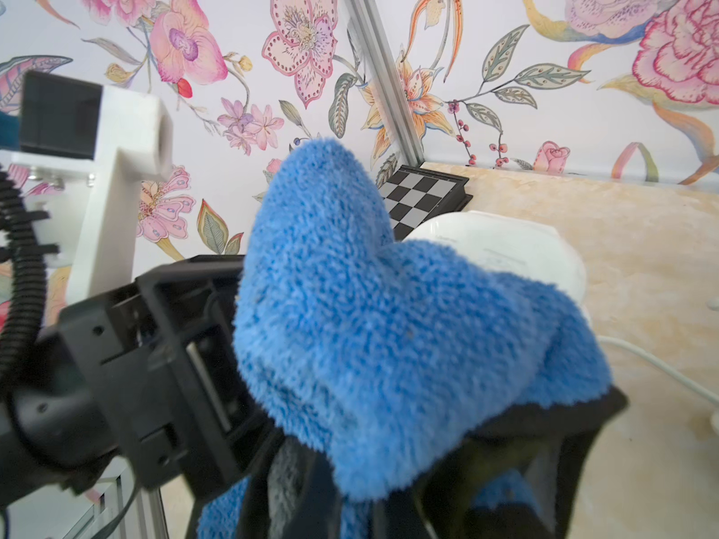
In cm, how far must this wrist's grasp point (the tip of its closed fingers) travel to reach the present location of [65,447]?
9.8

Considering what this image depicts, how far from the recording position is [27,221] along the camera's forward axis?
113 mm

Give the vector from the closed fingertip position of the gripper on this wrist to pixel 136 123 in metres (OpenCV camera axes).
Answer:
(-0.086, -0.101, 0.018)

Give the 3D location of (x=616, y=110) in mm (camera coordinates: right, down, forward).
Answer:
(325, -188, 382)

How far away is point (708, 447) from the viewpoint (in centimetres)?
24.5

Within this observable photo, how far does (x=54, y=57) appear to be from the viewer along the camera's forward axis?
313 mm

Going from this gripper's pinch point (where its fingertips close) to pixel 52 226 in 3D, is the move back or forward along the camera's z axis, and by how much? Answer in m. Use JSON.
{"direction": "forward", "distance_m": 0.022}

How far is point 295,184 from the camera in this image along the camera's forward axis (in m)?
0.073

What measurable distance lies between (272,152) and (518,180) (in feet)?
1.328

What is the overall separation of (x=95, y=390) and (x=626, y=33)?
1.697 feet

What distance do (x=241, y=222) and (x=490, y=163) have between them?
0.460 m

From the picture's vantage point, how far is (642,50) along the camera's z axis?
328 mm

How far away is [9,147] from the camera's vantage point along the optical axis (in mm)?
110

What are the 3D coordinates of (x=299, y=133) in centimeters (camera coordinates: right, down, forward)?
(-10.4, -21.8, 50.6)

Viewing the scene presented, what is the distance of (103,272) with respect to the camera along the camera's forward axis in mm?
118

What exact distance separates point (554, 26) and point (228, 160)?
0.462 m

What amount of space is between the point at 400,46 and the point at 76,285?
575 mm

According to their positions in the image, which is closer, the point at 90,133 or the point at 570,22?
the point at 90,133

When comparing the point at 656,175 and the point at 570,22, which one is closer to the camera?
the point at 570,22

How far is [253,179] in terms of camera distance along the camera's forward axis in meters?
0.483

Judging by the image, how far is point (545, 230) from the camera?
0.490 ft

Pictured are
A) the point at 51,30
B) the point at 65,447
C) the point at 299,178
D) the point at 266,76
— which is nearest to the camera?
the point at 299,178

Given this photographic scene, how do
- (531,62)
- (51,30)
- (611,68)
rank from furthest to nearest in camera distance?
(531,62), (611,68), (51,30)

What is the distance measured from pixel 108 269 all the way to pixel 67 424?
2.08 inches

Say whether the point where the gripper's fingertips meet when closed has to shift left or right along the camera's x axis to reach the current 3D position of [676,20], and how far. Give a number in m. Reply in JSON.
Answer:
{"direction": "right", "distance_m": 0.317}

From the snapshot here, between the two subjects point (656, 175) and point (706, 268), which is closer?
point (706, 268)

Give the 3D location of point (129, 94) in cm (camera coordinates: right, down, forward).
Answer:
(-9.0, -6.4, 11.4)
